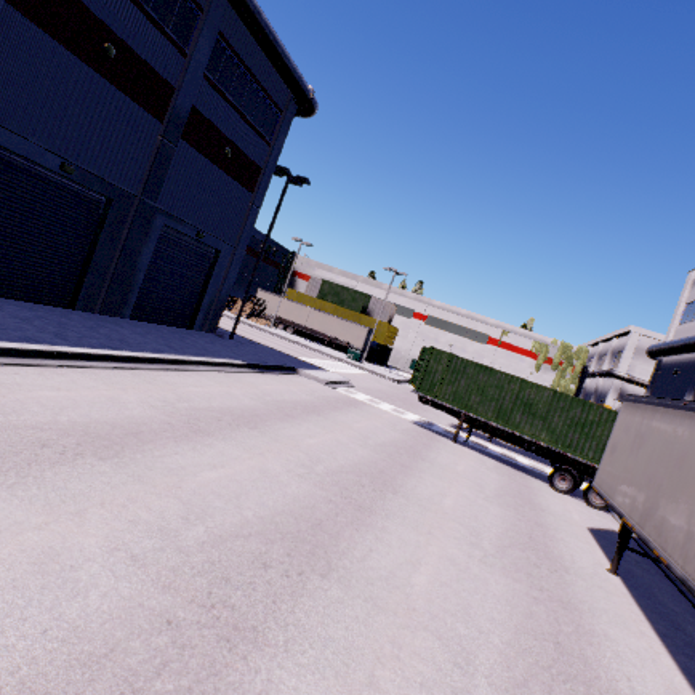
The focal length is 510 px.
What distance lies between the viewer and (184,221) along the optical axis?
2308cm

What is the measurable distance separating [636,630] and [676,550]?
160cm

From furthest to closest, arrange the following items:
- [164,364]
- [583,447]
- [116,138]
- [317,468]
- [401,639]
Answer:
1. [583,447]
2. [116,138]
3. [164,364]
4. [317,468]
5. [401,639]

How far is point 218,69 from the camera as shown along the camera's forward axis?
21.7m

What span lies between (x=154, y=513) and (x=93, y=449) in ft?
6.58

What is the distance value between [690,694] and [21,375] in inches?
486

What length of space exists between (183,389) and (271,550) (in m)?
8.03

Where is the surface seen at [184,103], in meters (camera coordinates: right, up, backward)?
(-6.55, 9.86, -20.19)

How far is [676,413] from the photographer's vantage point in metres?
10.5

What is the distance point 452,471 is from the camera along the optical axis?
16309 millimetres

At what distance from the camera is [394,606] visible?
6.65 meters

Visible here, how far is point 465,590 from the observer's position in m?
7.91

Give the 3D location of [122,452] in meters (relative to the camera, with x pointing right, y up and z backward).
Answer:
(-3.62, -1.67, -8.27)

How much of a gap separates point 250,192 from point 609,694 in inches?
1012

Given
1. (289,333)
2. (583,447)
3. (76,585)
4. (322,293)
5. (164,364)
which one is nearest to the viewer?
(76,585)

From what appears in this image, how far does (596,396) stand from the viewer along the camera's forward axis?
76333mm

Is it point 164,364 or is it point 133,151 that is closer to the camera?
point 164,364

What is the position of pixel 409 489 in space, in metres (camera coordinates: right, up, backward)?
(1.46, -3.36, -12.40)

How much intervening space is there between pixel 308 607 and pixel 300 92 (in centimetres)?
2583

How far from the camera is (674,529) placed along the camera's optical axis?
28.8 ft

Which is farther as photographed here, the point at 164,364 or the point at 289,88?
the point at 289,88

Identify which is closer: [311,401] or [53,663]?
[53,663]

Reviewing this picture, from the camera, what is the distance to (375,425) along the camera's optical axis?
19.7 m
